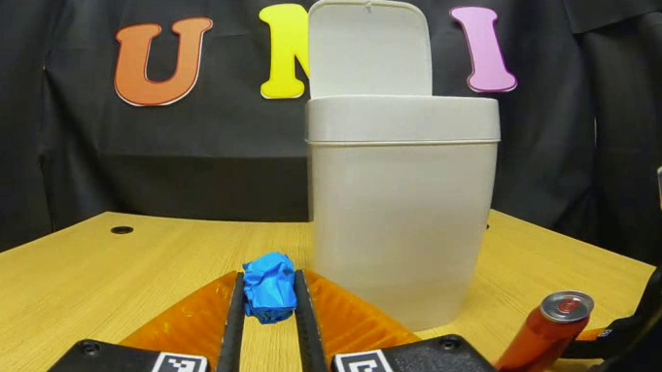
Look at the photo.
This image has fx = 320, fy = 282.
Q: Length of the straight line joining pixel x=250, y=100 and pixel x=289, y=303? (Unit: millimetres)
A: It's about 665 millimeters.
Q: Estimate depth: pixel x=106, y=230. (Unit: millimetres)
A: Approximately 527 millimeters.
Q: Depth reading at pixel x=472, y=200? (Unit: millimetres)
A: Somewhere near 268 millimeters.
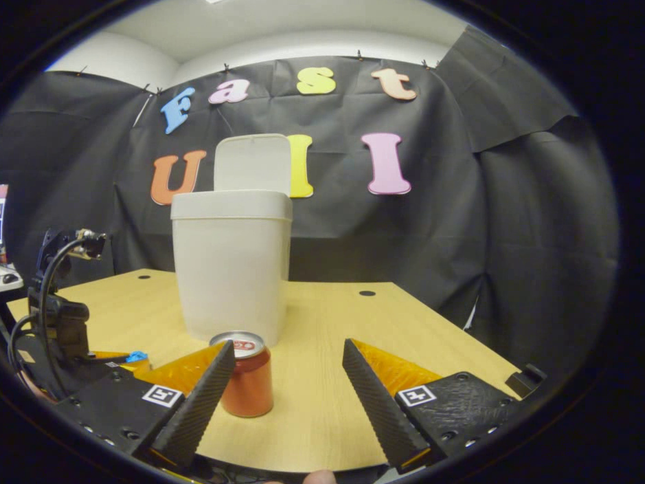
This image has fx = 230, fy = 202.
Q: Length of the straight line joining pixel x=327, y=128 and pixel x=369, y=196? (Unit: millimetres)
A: It's about 373 millimeters.
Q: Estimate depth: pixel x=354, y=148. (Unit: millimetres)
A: Approximately 798 millimeters.
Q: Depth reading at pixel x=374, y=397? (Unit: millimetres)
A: Somewhere near 77 millimeters.
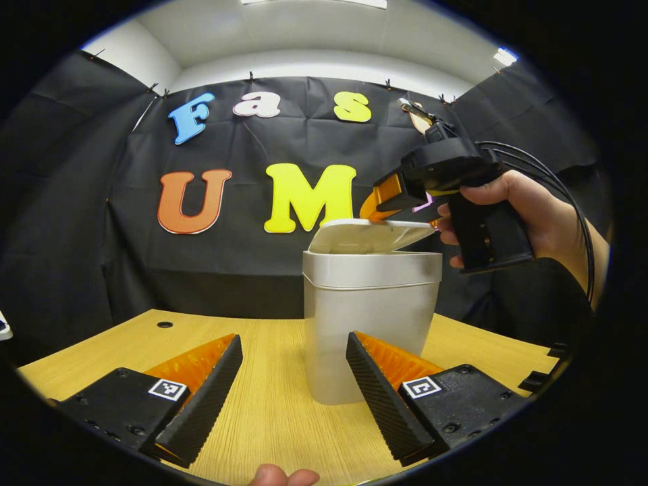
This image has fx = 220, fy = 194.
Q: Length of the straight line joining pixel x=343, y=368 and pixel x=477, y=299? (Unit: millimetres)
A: It's about 789 millimeters.
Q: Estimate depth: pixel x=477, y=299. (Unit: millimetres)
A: Approximately 713 millimeters.
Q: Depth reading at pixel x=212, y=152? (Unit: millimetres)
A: Somewhere near 692 millimeters.
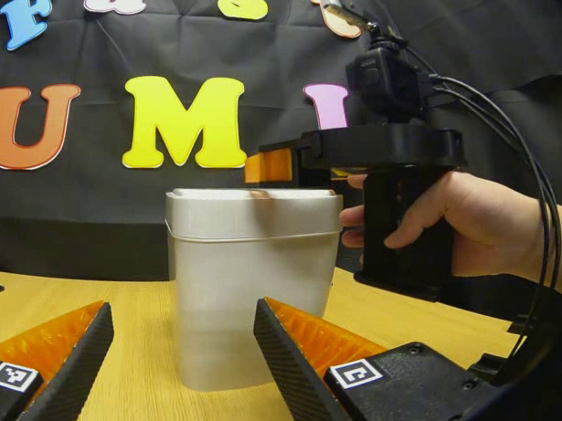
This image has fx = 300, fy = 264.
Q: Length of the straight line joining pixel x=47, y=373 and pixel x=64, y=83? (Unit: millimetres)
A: It's about 841 millimeters.
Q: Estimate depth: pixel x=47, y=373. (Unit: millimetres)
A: Approximately 63 millimeters.
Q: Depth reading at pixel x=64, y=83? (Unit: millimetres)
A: Somewhere near 560 millimeters.
